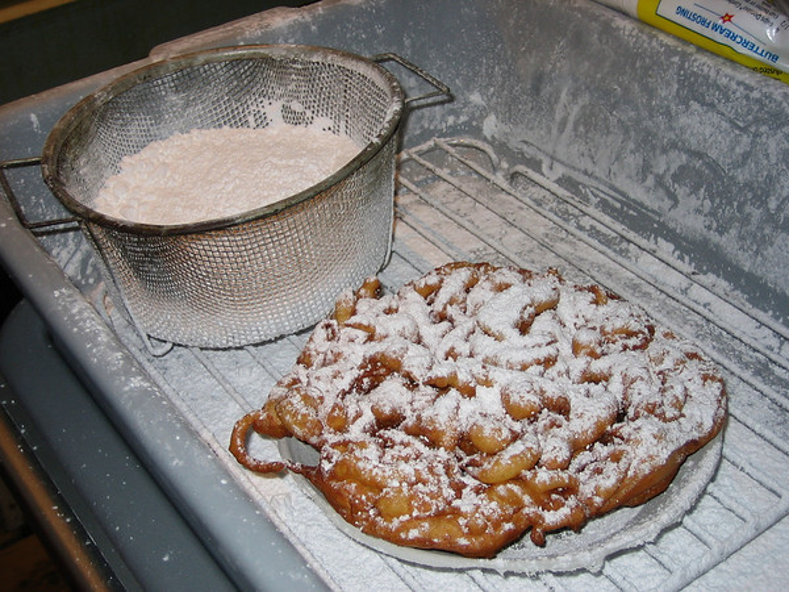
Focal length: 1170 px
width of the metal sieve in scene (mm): 206
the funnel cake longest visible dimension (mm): 218
